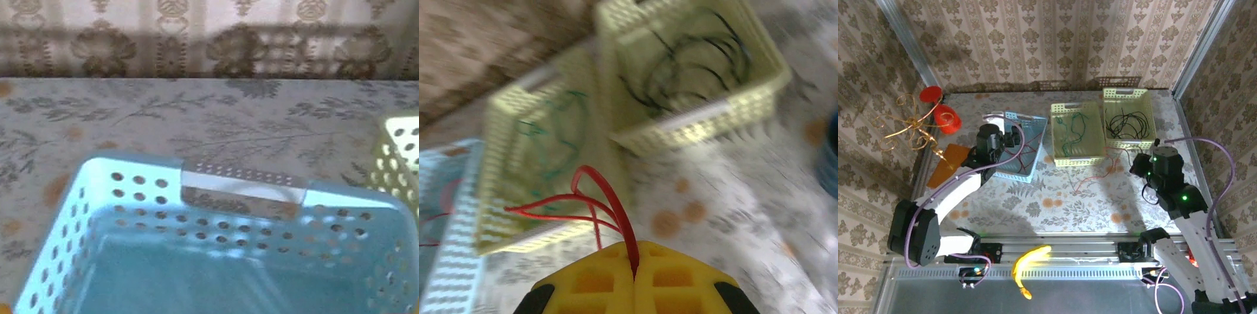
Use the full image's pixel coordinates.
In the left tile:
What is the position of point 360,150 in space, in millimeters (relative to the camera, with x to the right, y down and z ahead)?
(143, -7, 438)

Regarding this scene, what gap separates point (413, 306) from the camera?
9.67 inches

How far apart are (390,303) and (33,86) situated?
0.378m

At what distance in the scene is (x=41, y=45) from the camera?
1.543ft

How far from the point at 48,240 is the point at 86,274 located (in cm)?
8.1

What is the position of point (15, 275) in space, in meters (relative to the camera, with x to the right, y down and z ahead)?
(-0.137, 0.083, 0.321)

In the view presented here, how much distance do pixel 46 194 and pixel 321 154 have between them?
245 mm

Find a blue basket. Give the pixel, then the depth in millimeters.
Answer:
(242, 192), 297 millimeters

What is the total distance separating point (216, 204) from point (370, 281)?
4.58 inches

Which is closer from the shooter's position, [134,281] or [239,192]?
[239,192]

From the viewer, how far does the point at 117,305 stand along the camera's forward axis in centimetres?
31.0

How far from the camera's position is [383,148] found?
13.48 inches

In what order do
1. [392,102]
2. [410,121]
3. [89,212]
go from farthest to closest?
[392,102] > [410,121] > [89,212]

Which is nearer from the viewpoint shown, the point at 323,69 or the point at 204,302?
the point at 204,302

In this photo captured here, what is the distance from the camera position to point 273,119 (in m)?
0.457

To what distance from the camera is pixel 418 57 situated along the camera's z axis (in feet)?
1.724

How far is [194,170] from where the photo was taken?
293 mm

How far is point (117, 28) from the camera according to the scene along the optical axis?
0.465 meters
